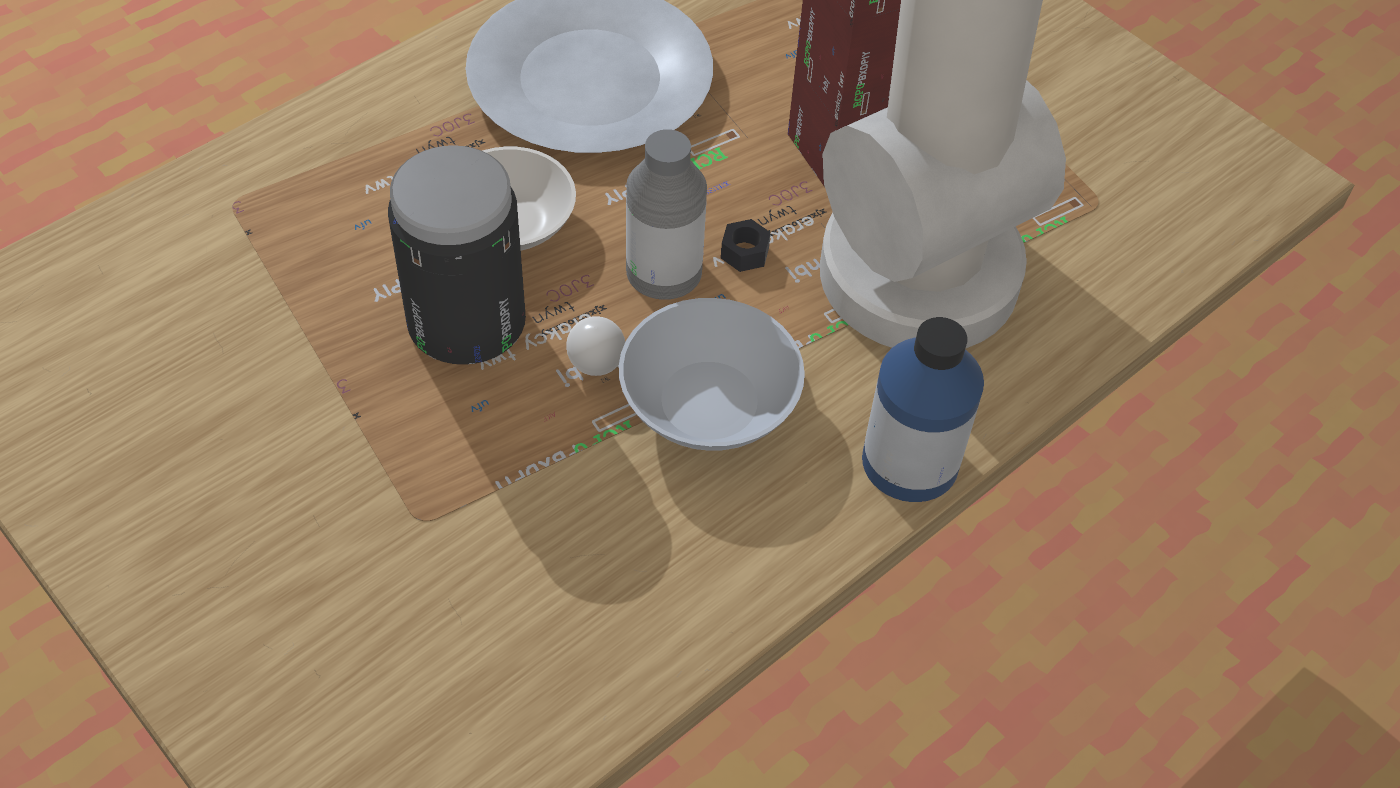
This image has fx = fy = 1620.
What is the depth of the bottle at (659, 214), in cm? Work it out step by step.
True size ≈ 5.3 cm
Edges: (626, 214), (705, 214)
Apparent size = 705 − 626 = 79 px
Depth = focal length × true size ÷ apparent size = 1620 × 5.3 ÷ 79 = 108.7 cm
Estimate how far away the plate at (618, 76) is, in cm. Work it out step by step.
True size ≈ 18.9 cm
Edges: (467, 76), (712, 76)
Apparent size = 712 − 467 = 245 px
Depth = focal length × true size ÷ apparent size = 1620 × 18.9 ÷ 245 = 125.0 cm
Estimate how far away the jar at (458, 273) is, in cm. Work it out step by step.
True size ≈ 14.9 cm
Edges: (446, 146), (467, 363)
Apparent size = √((467 − 446)² + (363 − 146)²) = 218 px
Depth = focal length × true size ÷ apparent size = 1620 × 14.9 ÷ 218 = 110.7 cm
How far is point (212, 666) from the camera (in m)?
0.964
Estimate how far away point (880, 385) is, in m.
0.995
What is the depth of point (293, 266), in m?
1.148
